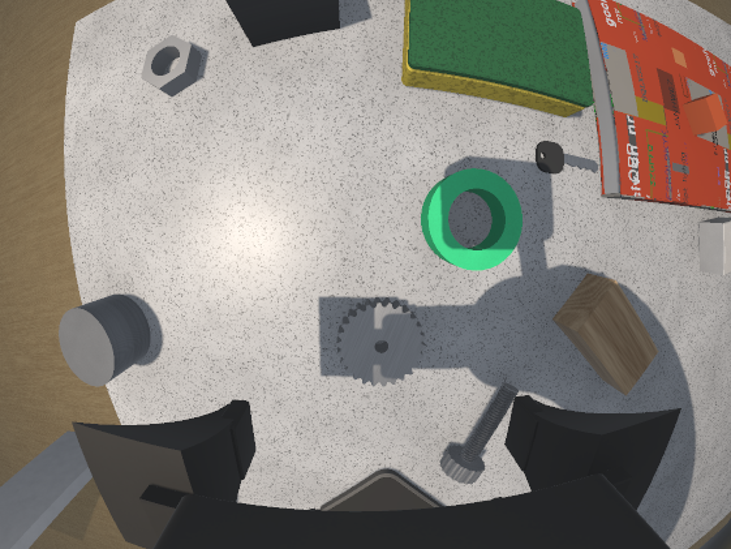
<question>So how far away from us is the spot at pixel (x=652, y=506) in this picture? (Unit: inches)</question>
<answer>9.6 inches</answer>
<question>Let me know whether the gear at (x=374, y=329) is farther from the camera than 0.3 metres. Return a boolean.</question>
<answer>false</answer>
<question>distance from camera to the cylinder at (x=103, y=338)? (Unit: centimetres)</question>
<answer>14.7 centimetres</answer>
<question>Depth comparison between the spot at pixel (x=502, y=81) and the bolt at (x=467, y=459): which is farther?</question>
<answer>the bolt at (x=467, y=459)</answer>
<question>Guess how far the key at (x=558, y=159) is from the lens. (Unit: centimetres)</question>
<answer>18.0 centimetres</answer>
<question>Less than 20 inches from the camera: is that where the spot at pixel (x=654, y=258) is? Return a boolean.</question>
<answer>true</answer>
